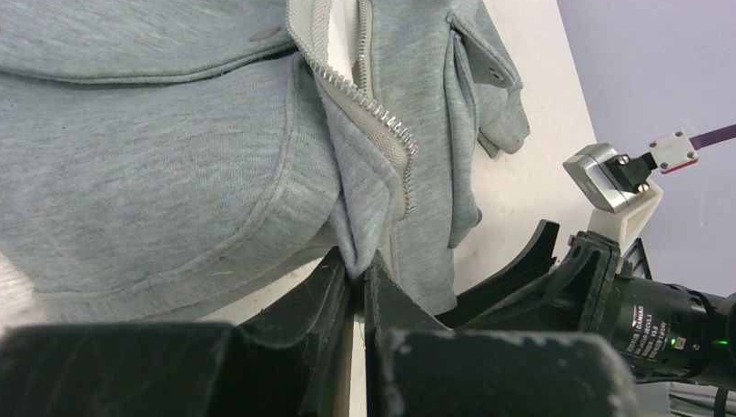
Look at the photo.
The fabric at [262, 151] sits 13.1 centimeters from the camera.
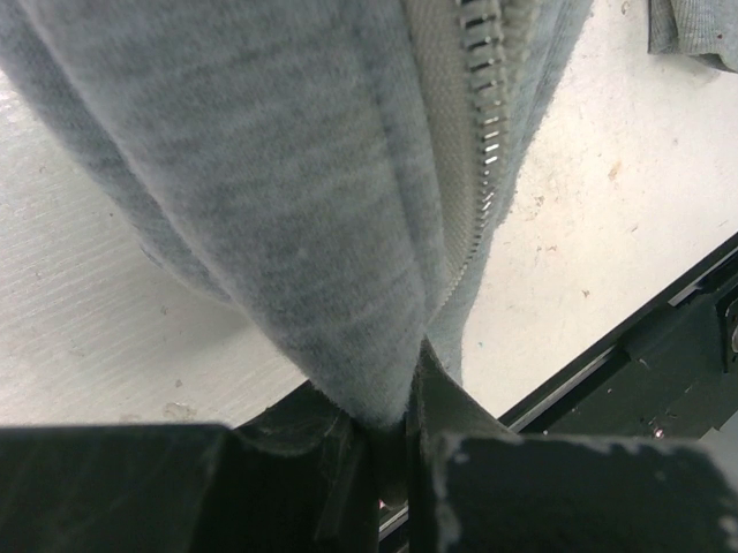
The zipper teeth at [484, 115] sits 8.5 centimeters from the camera.
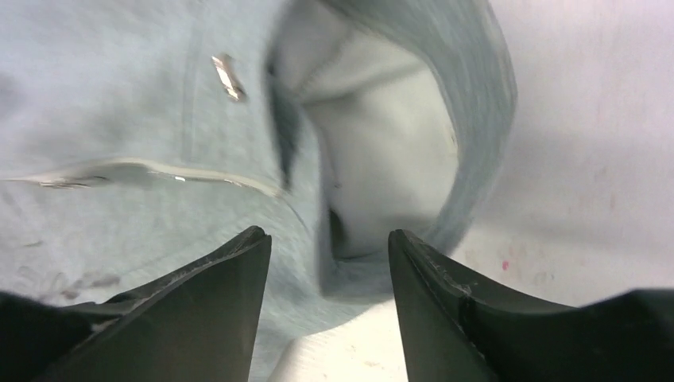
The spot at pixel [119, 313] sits 5.0 centimeters from the camera.
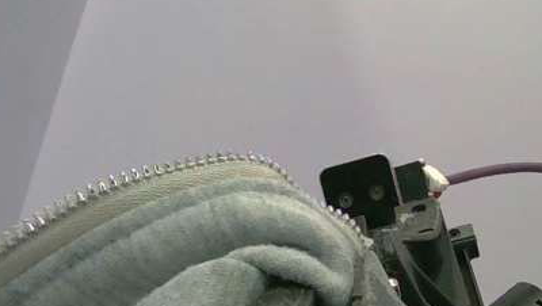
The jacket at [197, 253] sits 10.6 centimeters from the camera.
